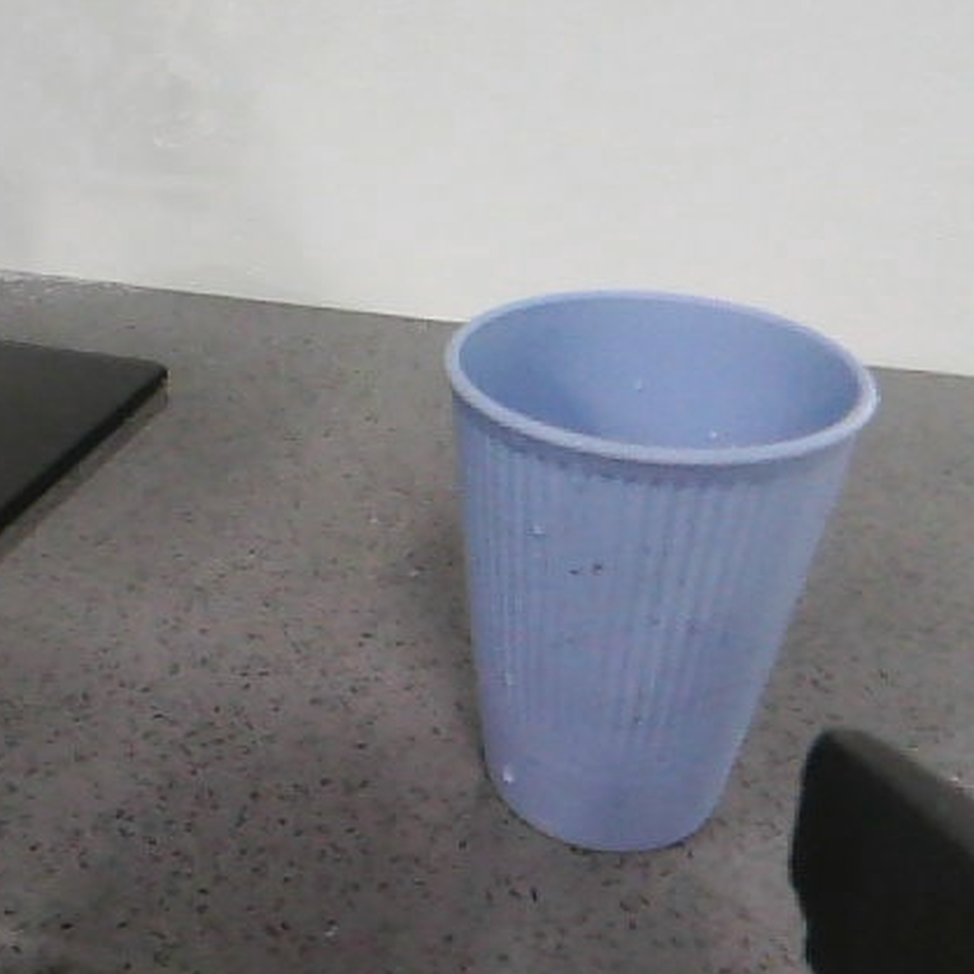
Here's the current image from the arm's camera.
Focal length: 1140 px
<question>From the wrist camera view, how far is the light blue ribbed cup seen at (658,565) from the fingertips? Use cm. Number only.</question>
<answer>10</answer>
